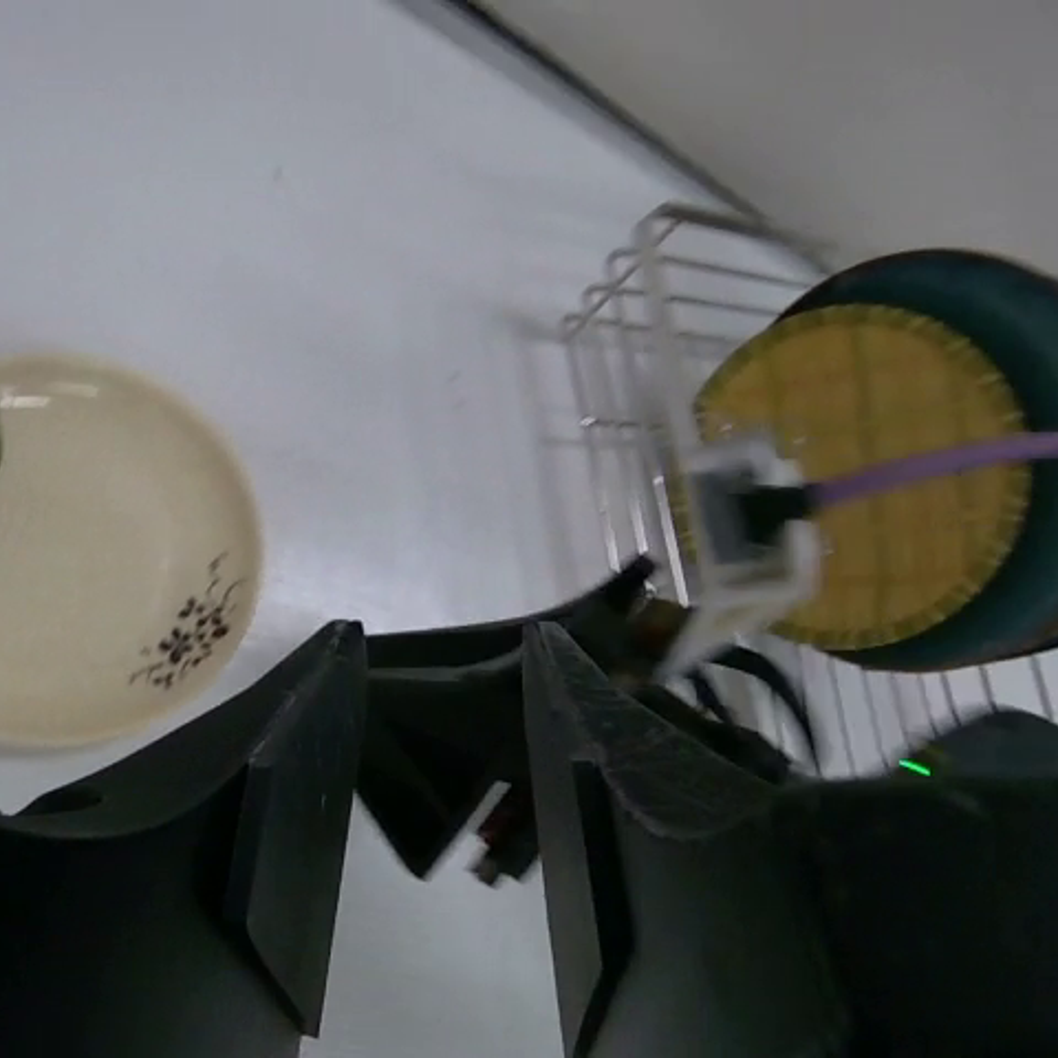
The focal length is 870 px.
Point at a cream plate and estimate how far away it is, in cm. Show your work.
Location: (42, 538)
Opposite edges: (41, 355), (41, 743)
Apparent size = 743 − 355 = 388 px
Physical size ≈ 15.4 cm
Depth = focal length × physical size ÷ apparent size = 870 × 15.4 ÷ 388 = 34.5 cm
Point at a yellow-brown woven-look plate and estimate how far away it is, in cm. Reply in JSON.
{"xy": [856, 386], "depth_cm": 44.5}
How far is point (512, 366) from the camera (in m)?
0.48
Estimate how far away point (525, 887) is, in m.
0.41
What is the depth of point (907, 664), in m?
0.43
